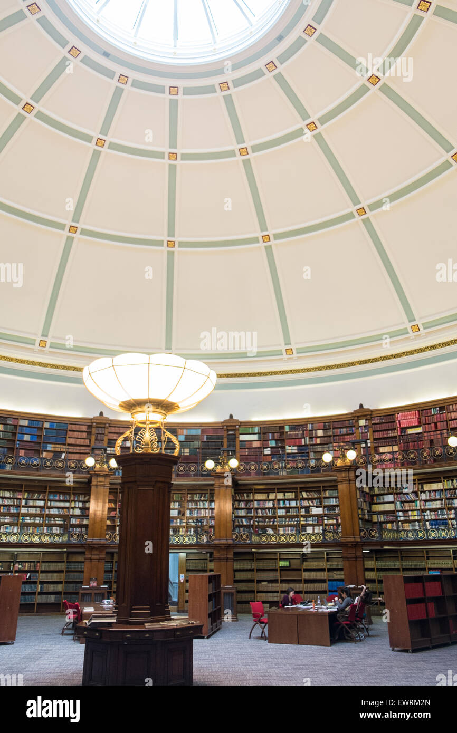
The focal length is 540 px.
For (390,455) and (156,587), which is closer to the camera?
(156,587)

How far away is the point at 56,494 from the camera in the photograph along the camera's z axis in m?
13.7

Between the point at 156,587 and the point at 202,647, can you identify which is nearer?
the point at 156,587

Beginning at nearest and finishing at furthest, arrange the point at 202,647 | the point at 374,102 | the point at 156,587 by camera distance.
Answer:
the point at 156,587 < the point at 202,647 < the point at 374,102

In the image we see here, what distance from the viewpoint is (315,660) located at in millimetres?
7172

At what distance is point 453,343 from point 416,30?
7.03 metres

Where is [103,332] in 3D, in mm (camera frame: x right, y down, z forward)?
(-3591, -979, 15406)

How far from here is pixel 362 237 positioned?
47.1 ft

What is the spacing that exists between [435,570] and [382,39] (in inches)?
460

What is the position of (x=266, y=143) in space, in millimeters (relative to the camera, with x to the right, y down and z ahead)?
(961, -5677, 13633)

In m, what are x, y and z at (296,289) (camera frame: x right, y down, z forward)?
(1.93, -2.18, 15.21)

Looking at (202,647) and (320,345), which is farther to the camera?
(320,345)

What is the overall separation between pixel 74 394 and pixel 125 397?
1015 centimetres

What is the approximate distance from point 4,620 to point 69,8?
11818 millimetres

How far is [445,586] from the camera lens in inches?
346

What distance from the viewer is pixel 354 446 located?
549 inches

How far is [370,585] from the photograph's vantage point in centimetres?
1256

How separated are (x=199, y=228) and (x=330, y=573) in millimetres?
9707

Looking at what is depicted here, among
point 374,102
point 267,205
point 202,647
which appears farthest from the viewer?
point 267,205

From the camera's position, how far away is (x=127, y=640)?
184 inches

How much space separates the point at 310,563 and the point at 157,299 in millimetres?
8228

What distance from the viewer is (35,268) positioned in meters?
14.4

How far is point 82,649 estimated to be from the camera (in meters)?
8.05
